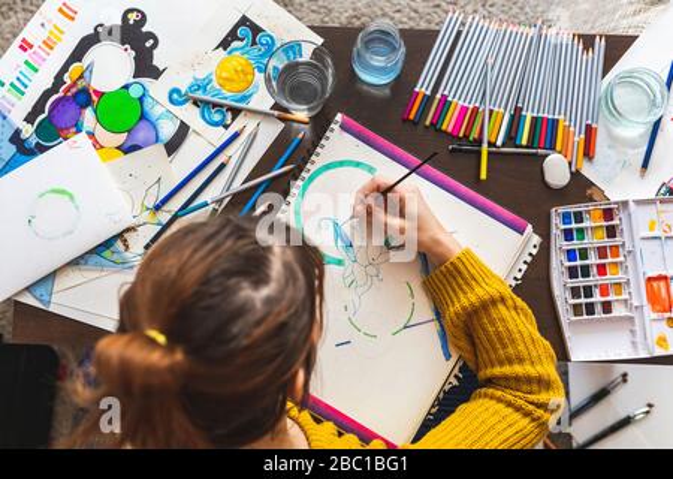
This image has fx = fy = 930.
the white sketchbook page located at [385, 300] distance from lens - 1.20 m.
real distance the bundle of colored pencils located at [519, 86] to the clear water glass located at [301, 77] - 0.29 m.
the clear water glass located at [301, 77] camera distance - 1.23 m.
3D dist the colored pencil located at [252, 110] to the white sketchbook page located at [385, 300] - 0.30 m.
